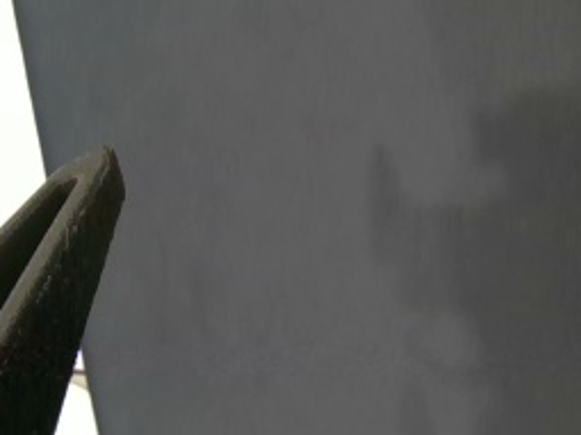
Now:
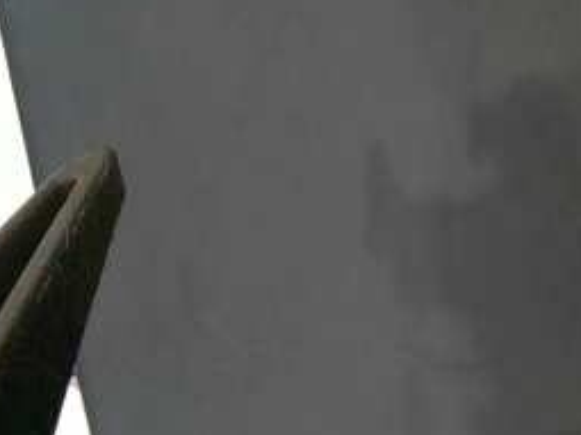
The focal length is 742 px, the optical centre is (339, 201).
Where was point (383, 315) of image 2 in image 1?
[391, 319]
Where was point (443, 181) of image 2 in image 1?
[453, 187]
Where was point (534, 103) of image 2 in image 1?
[545, 112]
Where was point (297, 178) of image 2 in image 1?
[308, 181]
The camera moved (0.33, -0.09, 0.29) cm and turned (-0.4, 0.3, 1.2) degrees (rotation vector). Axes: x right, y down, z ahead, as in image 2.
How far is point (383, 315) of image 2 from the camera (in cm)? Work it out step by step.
In image 1: (391, 319)
Lens distortion: small
Corrected for the turn = (391, 319) rotated by (0.4, -0.3, -1.2) degrees = (389, 313)
Shift in x = 389 - 383 = 6 px, too small to triangulate
Depth by eye ~ 35.5 cm
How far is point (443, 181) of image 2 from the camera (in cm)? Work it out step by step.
In image 1: (453, 187)
Lens distortion: small
Corrected for the turn = (453, 187) rotated by (0.4, -0.3, -1.2) degrees = (449, 179)
Shift in x = 449 - 443 = 6 px, too small to triangulate
Depth by eye ~ 33.8 cm
